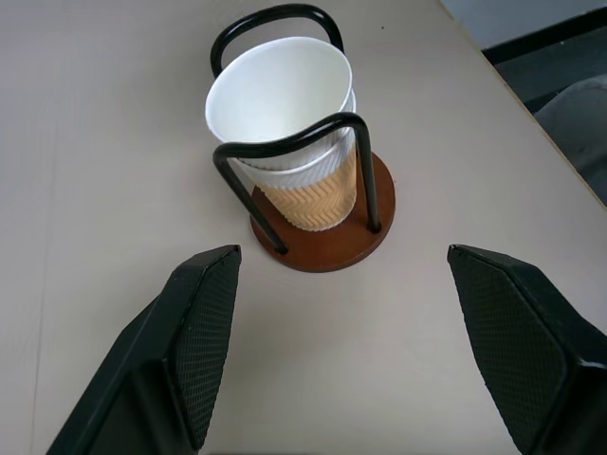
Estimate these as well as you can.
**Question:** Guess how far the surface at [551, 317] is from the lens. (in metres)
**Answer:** The camera is 0.065 metres from the surface at [551, 317].

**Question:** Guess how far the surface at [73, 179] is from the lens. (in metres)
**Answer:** The camera is 0.336 metres from the surface at [73, 179].

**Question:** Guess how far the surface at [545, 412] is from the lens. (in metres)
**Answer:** The camera is 0.064 metres from the surface at [545, 412].

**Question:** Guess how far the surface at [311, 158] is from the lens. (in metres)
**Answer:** The camera is 0.166 metres from the surface at [311, 158].

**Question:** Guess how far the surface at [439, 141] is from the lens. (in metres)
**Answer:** The camera is 0.269 metres from the surface at [439, 141].

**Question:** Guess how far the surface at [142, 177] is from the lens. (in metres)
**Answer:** The camera is 0.316 metres from the surface at [142, 177].

